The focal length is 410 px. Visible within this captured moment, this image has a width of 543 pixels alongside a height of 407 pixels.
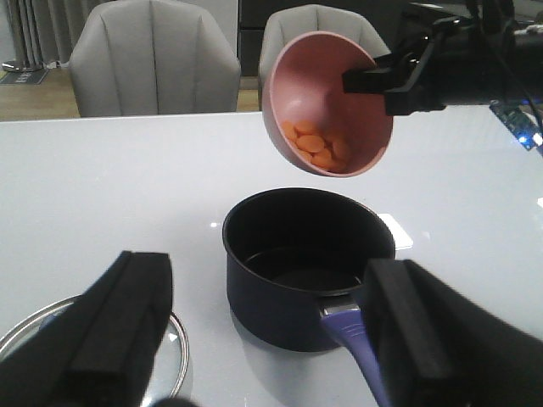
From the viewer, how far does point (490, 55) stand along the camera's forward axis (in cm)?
31.5

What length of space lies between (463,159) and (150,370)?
796mm

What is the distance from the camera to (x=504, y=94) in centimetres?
31.8

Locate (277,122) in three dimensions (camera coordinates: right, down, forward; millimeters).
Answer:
(4, -50, 331)

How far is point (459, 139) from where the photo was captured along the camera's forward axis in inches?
34.08

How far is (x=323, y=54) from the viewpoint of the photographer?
0.389m

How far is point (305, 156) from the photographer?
379 millimetres

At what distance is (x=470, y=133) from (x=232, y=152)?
0.518 m

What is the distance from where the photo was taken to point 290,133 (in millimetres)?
387

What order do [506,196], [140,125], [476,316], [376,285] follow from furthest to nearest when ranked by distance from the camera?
1. [140,125]
2. [506,196]
3. [376,285]
4. [476,316]

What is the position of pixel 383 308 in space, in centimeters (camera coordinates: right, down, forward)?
(2.5, 2.8, 9.3)

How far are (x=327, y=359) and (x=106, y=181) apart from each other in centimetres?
43.2

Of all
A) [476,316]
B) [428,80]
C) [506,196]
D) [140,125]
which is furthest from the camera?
[140,125]

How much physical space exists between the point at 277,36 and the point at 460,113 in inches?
23.50

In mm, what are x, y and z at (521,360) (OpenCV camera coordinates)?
(40, 28, 67)

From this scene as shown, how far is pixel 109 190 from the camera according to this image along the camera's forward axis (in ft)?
2.039

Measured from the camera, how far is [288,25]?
132.7cm

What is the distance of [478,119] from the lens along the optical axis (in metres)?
0.978

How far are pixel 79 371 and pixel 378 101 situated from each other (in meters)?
0.371

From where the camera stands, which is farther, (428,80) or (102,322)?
(428,80)

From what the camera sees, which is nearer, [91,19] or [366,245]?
[366,245]

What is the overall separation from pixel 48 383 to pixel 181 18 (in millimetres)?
1337

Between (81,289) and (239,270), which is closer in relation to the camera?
(239,270)
